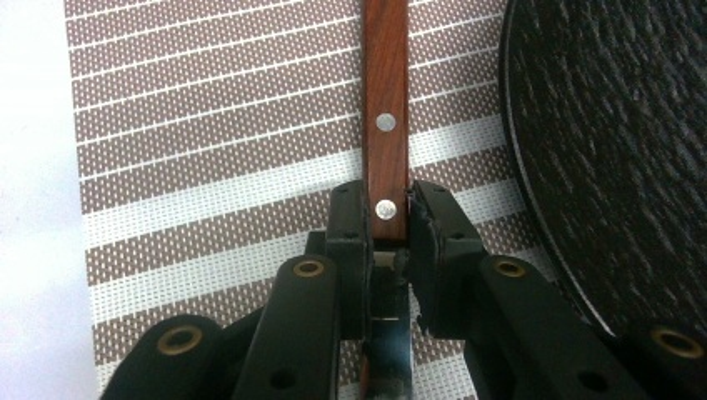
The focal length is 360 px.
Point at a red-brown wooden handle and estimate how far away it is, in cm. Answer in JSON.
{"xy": [389, 79], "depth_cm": 9.8}
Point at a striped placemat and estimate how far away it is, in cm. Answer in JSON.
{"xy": [217, 82], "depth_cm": 12.7}
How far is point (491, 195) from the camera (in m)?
0.115
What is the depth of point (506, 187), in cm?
11.6
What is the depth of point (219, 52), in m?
0.130
